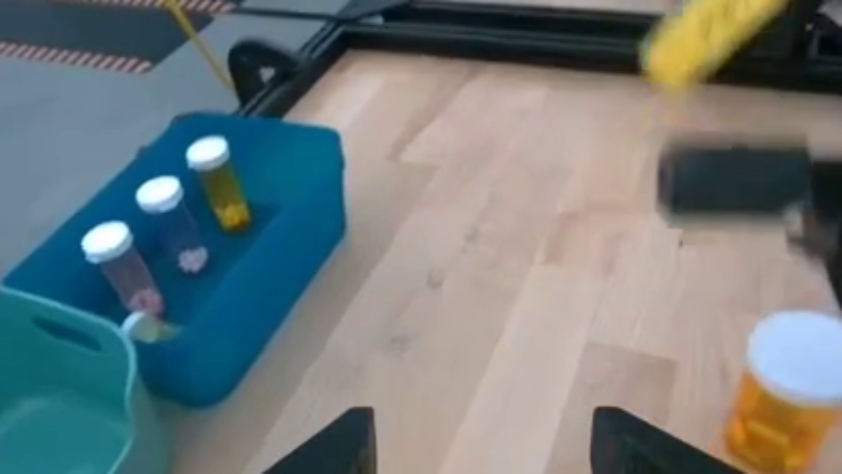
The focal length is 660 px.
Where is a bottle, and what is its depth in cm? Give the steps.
Position in the image: (160, 197)
Opposite edges: (152, 180), (197, 270)
Span in pixels = sqrt((197 - 152)^2 + (270 - 180)^2) = 101 px
True span ≈ 6.4 cm
Depth = focal length * true span / span in pixels = 660 * 6.4 / 101 = 41.8 cm
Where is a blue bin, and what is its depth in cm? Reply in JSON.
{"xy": [227, 301], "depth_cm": 33.7}
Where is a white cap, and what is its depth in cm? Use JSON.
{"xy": [800, 346], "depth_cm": 26.4}
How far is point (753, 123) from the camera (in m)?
0.47
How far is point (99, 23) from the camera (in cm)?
286.6
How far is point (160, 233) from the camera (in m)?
0.44
